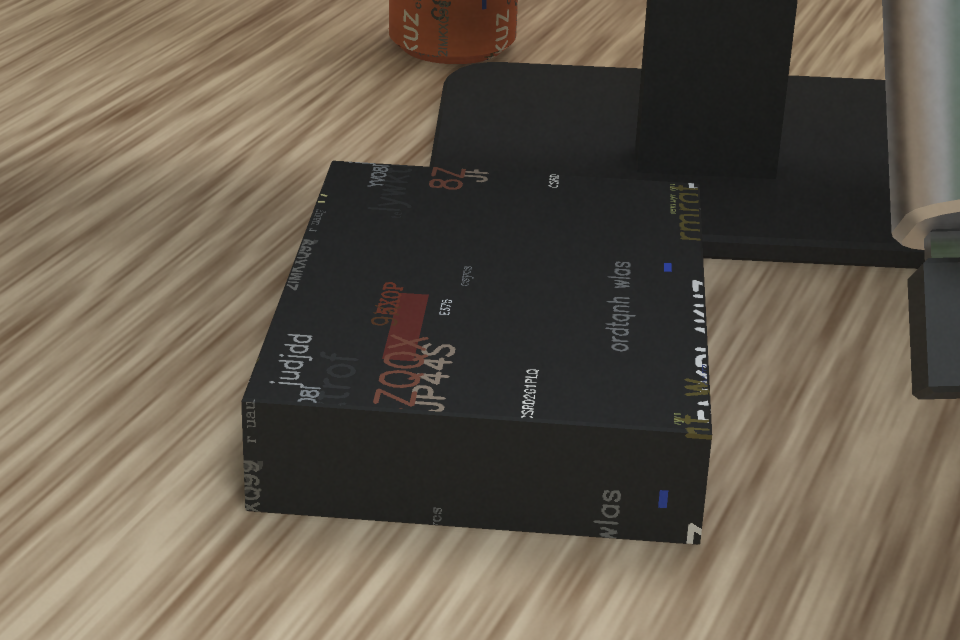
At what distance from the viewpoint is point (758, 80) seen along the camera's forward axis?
2.313 ft

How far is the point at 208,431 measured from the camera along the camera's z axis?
0.570 m

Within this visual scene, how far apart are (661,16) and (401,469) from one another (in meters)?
0.251

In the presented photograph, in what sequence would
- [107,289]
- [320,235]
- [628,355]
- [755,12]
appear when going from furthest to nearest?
[755,12] → [107,289] → [320,235] → [628,355]

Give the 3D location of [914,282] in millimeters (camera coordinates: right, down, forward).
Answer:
(78, -7, 330)

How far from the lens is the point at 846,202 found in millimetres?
708

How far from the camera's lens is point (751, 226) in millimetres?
687

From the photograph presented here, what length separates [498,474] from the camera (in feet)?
1.704

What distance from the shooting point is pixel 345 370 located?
1.737ft

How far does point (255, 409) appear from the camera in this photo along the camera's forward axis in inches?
20.29

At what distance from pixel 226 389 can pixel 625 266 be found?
0.443ft

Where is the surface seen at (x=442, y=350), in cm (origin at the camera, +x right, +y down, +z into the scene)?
(-1.1, 0.9, 54.1)

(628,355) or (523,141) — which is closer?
(628,355)

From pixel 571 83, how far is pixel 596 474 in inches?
12.82

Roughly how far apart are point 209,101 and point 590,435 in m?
0.351

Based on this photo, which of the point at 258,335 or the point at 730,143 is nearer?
the point at 258,335

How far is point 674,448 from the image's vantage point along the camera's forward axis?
51.0cm
